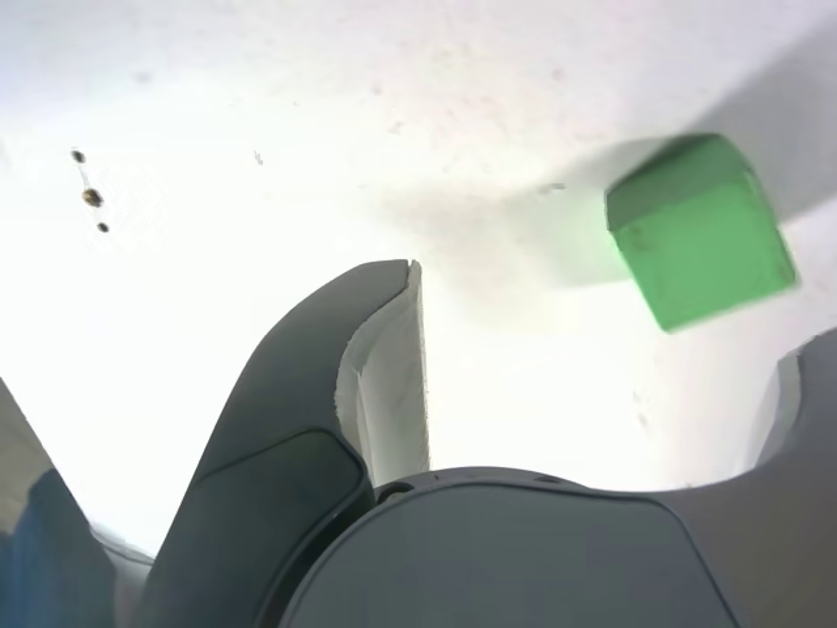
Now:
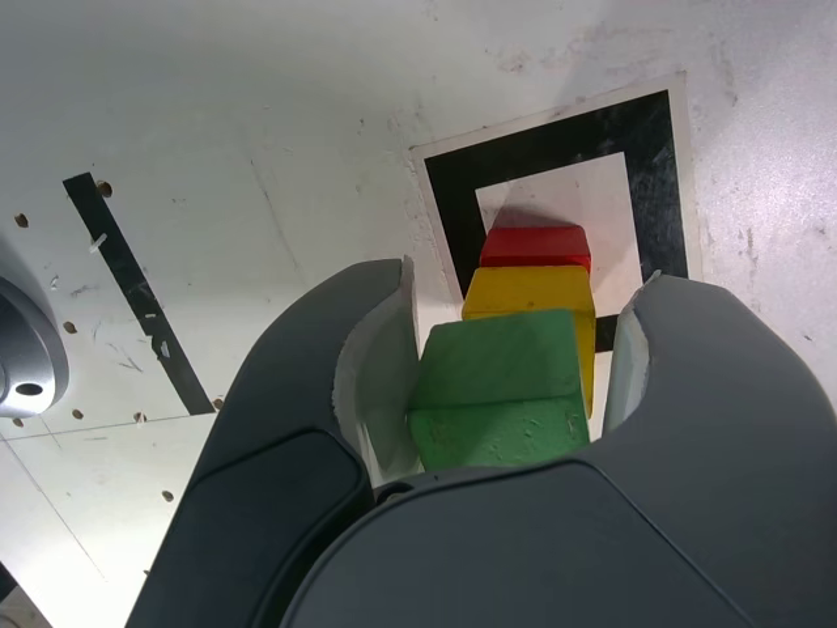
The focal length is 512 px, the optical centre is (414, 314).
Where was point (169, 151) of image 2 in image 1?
out of view
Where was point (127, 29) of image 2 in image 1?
out of view
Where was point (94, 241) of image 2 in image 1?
out of view
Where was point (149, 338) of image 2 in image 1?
out of view
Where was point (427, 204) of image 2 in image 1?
out of view
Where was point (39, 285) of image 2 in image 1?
out of view
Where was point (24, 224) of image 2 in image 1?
out of view
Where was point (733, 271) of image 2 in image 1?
out of view
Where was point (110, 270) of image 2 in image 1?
out of view
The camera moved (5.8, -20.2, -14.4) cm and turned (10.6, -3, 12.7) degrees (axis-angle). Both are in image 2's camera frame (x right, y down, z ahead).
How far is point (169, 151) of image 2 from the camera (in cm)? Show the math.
Match in image 1: out of view, so can't triangulate
Depth by eye ~ 24.7 cm
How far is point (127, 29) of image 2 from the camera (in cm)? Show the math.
Match in image 1: out of view, so can't triangulate
Depth by eye ~ 22.7 cm
